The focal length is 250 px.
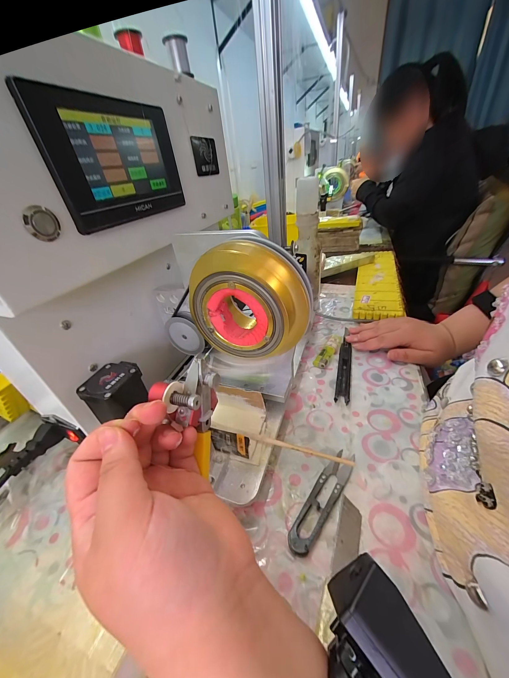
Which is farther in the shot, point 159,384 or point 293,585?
point 293,585

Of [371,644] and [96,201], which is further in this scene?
[96,201]

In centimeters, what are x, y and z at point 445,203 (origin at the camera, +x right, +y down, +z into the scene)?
(85.5, -60.8, 110.9)

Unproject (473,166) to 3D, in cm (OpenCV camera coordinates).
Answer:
(95.0, -74.7, 107.3)

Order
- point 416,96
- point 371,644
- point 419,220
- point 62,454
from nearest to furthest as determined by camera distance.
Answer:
point 371,644
point 62,454
point 416,96
point 419,220

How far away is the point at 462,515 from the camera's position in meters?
0.158

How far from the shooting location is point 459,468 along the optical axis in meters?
0.193

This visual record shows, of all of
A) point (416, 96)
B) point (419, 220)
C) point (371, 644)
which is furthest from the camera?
point (419, 220)

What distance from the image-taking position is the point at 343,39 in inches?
40.13

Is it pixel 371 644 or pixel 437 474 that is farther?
pixel 437 474

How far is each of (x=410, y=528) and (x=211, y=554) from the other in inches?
7.24

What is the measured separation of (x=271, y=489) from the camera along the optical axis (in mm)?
240

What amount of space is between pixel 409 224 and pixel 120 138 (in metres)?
1.318

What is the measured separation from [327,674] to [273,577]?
0.315ft

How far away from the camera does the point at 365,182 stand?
1065 mm

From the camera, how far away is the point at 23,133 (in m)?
0.154

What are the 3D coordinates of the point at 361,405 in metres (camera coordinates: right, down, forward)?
(0.132, 0.083, 0.307)

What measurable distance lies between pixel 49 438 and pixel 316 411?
292 mm

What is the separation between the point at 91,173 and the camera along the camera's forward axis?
18.8 centimetres

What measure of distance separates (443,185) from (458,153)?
113 mm

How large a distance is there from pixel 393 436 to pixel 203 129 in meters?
0.426

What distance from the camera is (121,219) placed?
8.32 inches

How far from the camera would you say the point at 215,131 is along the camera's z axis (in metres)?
0.325
